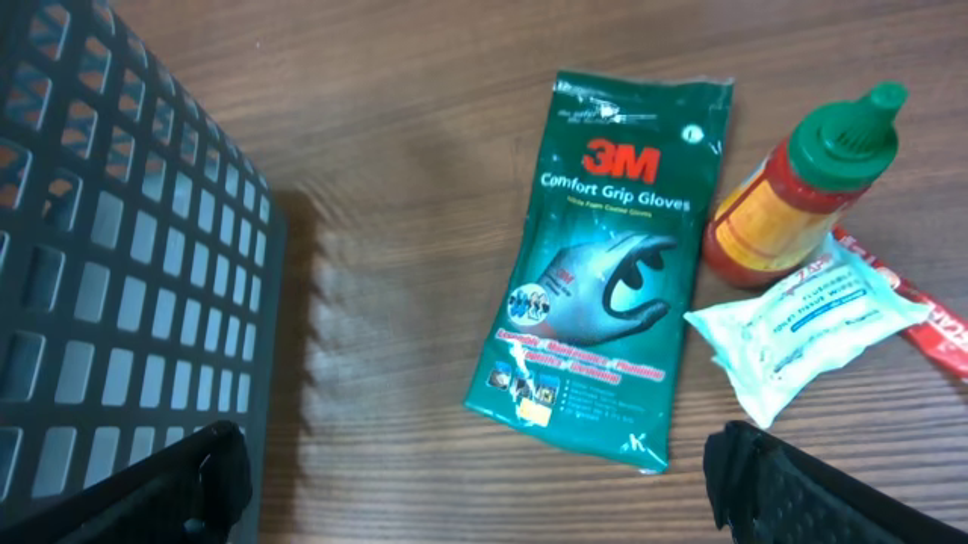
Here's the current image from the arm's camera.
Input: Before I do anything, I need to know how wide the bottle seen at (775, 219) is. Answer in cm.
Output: 4.5 cm
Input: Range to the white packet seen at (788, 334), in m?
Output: 0.304 m
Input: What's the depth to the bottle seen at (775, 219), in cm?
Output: 26.1 cm
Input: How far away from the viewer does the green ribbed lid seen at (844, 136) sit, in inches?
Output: 8.3 in
